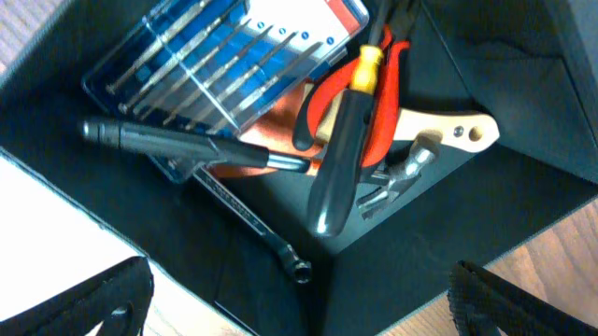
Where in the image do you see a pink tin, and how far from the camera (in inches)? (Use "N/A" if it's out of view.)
N/A

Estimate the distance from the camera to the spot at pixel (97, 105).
Around 5.6 in

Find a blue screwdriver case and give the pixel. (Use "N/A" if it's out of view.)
(215, 64)

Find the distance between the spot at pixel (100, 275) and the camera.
Around 3.0 in

